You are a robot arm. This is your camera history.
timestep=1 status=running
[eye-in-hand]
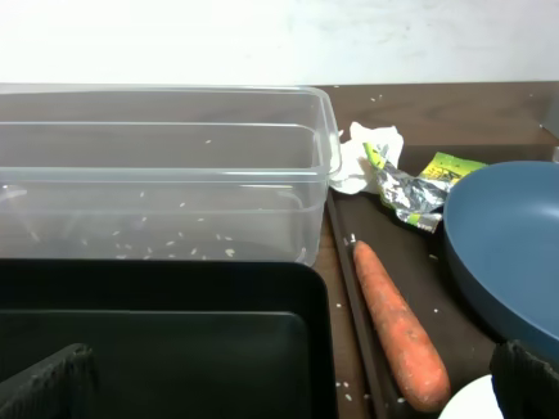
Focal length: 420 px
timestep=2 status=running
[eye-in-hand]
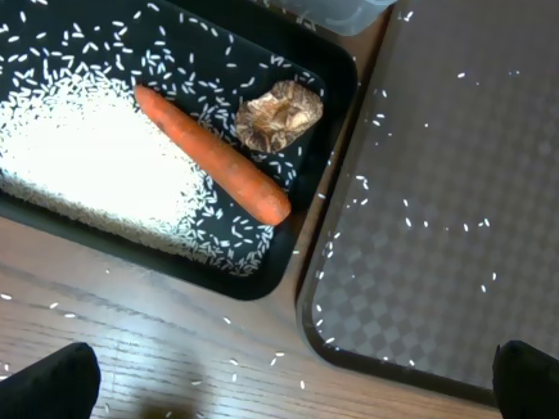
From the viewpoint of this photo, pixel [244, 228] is 31 cm away.
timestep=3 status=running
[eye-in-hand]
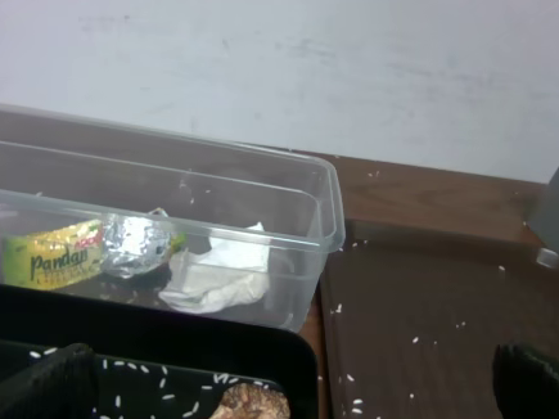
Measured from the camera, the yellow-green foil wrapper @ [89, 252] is 27 cm away.
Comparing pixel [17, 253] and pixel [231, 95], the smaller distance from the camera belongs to pixel [17, 253].
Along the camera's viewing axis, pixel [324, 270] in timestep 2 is 32 cm out.
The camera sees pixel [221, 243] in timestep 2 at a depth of 31 cm.
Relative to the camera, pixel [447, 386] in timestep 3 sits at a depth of 29 cm.
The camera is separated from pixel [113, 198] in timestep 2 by 30 cm.
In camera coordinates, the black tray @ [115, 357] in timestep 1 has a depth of 26 cm.
